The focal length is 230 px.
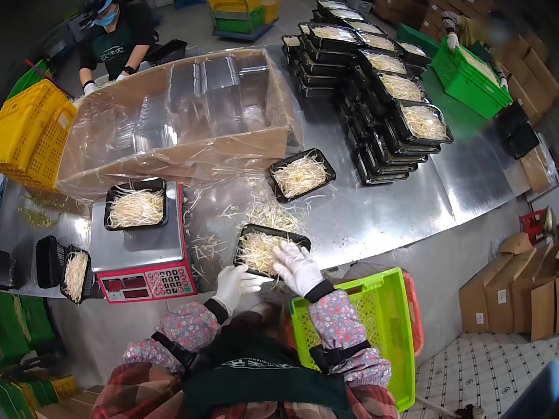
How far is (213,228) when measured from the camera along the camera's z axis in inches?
25.01

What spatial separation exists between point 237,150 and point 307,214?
0.908ft

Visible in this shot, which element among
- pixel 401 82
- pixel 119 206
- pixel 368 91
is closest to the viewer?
pixel 119 206

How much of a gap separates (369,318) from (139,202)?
891mm

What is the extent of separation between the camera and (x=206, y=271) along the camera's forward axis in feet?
1.947

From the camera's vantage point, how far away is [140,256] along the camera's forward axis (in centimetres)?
48.8

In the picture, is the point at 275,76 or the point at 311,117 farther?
the point at 311,117

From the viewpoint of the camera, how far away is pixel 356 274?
3.125ft

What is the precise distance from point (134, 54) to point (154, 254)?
972 millimetres

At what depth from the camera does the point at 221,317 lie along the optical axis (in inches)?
17.30

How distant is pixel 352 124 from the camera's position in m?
0.730

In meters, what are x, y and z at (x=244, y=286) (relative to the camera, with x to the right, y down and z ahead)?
(-0.085, 0.188, 0.525)

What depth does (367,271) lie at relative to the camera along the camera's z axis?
0.933 metres

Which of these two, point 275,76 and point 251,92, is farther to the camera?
point 251,92

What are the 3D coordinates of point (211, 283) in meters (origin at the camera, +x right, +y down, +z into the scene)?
(-0.188, 0.207, 0.586)

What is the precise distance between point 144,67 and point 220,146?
677 millimetres

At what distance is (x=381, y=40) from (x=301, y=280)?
861 millimetres

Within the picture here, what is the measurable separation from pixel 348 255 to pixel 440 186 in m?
0.554

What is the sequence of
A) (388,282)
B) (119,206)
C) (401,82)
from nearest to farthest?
(119,206) < (401,82) < (388,282)

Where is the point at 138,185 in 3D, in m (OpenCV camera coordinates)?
(-0.355, -0.060, 0.491)

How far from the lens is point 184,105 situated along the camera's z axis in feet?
2.403

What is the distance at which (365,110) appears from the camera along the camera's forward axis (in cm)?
61.4
